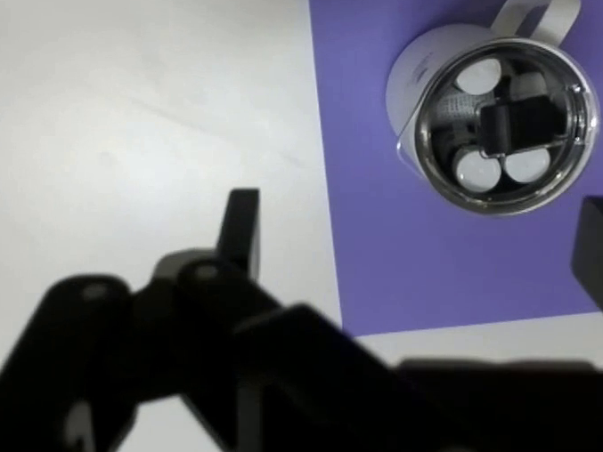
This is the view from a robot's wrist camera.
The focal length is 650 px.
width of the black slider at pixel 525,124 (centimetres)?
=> Approximately 2.3 cm
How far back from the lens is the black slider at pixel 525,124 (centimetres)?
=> Approximately 31.4 cm
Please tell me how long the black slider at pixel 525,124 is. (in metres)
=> Approximately 0.040 m
